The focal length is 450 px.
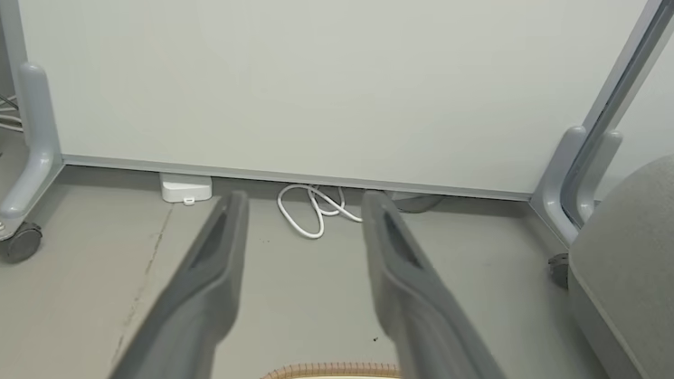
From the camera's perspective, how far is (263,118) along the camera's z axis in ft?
2.44

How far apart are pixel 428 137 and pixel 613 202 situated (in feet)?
1.00

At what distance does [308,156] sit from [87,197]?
411mm

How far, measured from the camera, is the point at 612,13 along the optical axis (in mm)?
703

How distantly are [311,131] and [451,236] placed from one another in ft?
1.15

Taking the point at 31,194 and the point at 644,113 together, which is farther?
the point at 644,113

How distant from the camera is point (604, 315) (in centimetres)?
60.4

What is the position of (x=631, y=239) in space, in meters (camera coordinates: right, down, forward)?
(0.379, 0.064, 0.580)

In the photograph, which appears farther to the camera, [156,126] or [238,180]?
[238,180]

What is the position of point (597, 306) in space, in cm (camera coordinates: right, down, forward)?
(35.9, 16.1, 62.3)

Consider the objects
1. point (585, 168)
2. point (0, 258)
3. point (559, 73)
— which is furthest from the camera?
point (585, 168)

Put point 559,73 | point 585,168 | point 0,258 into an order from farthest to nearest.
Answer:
point 585,168
point 559,73
point 0,258

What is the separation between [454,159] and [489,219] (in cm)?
18.8

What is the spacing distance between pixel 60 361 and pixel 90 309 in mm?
80

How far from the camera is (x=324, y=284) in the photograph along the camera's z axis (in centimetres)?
72.3

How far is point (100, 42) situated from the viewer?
638mm

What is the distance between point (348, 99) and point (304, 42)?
12.3cm

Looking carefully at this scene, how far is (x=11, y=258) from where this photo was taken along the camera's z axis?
0.63 m

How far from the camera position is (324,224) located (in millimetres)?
841

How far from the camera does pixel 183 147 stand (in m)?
0.76

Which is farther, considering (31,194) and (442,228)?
(442,228)

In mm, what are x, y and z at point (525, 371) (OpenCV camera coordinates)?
(274, 265, 658)

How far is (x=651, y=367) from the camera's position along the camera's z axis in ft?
1.72
